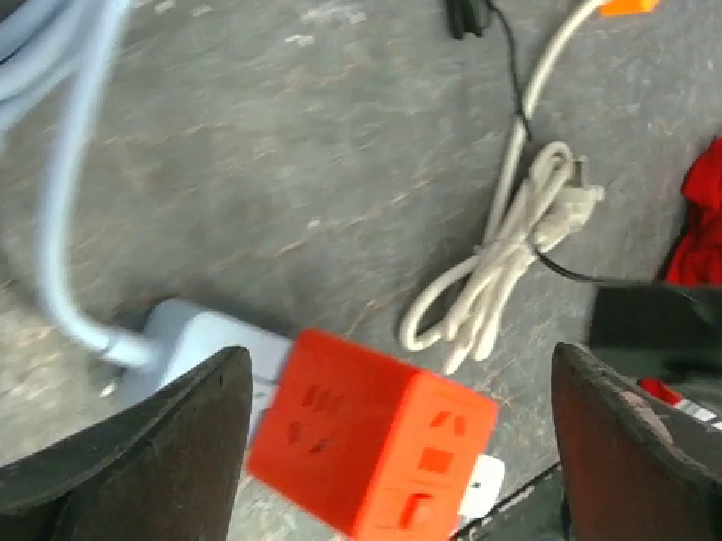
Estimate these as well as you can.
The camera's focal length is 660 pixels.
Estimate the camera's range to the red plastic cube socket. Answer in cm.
21.4
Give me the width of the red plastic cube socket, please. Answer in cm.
7.8
